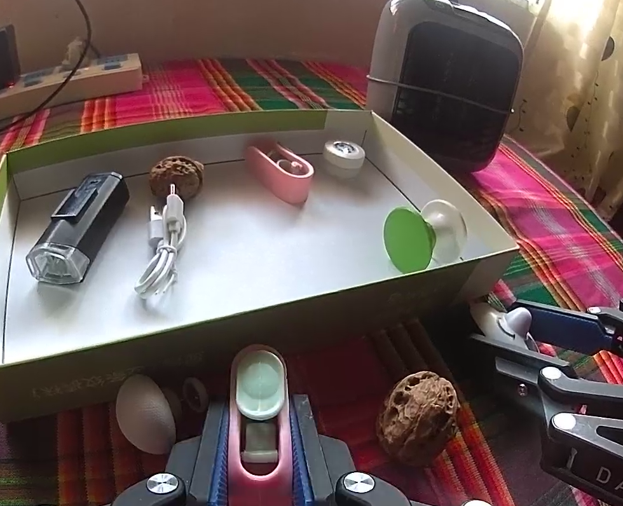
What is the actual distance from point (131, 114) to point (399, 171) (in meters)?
0.219

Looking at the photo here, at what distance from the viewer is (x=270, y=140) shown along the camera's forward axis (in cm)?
24.1

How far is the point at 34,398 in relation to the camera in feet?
0.320

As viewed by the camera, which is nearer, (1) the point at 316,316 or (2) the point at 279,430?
(2) the point at 279,430

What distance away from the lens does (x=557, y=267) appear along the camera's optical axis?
24.4 centimetres

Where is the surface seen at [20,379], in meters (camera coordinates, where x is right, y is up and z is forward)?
(-0.086, -0.036, 0.089)

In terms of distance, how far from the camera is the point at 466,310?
0.174 metres

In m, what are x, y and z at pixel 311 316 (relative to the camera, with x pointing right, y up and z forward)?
(0.000, -0.022, 0.132)

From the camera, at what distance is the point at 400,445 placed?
0.113 m

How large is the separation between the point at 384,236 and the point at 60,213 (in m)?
0.160

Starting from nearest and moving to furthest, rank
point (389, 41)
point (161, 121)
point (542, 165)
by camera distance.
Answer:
point (161, 121)
point (389, 41)
point (542, 165)

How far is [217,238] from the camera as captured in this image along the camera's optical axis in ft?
0.626

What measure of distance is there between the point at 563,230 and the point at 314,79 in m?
0.317

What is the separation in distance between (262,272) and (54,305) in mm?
96

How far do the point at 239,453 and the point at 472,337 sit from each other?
0.359 feet

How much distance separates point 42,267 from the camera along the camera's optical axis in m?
0.141

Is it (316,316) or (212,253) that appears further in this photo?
(212,253)

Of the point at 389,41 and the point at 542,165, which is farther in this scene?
the point at 542,165

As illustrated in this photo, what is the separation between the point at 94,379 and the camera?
0.105 meters

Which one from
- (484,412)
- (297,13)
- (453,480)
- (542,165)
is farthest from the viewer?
(297,13)

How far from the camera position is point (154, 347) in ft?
0.351

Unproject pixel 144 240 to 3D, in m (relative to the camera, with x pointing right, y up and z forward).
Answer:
(-0.081, 0.008, 0.179)

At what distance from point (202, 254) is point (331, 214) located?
0.079 metres
